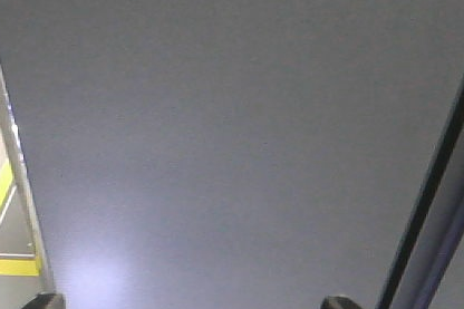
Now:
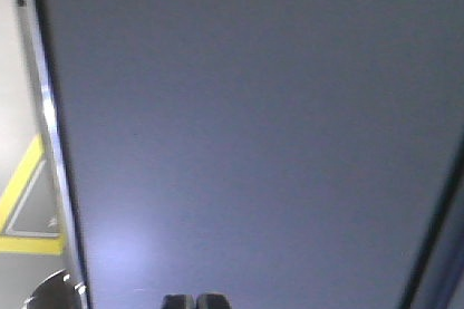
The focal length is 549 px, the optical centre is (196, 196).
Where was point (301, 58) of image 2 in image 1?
[253, 172]
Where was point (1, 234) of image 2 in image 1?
out of view
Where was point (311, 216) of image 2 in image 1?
[269, 291]
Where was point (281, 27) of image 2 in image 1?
[233, 149]
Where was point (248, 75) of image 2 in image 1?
[206, 185]
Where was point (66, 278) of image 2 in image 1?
hidden
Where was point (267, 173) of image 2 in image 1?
[227, 258]
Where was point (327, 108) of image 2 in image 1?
[278, 209]
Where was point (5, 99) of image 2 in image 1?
out of view
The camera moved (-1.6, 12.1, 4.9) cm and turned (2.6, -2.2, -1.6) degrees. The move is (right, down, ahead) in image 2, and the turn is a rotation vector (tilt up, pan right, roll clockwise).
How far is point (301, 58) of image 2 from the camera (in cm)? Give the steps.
Same point in image 1: (253, 172)
Lens distortion: small
Without the rotation = (253, 172) rotated by (-2.6, 2.2, 1.6) degrees = (275, 199)
Shift in y = 199 - 58 = 141 px
Pixels from centre = 199 - 196 = 3 px
Depth = (focal length * move down - pixels from centre * move ahead) / shift = (549 * 12.1 - 3 * 4.9) / 141 = (6642.9 - 14.7) / 141 = 6628.2 / 141 = 47.0 cm
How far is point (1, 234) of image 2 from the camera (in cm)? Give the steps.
Same point in image 1: out of view, so can't triangulate
Depth by eye ≈ 159.5 cm
